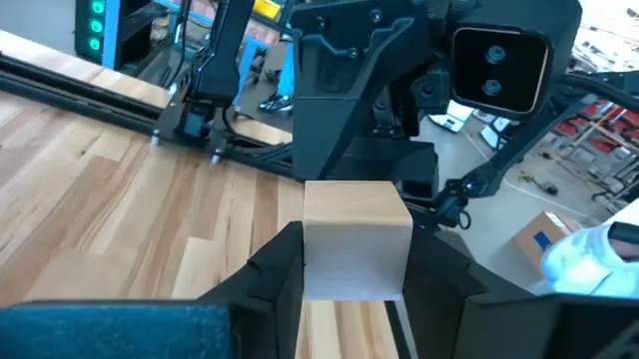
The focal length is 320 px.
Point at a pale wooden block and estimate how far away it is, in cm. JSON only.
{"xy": [357, 220], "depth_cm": 9.3}
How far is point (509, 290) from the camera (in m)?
0.063
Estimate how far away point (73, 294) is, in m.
0.332
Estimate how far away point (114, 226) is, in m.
0.408
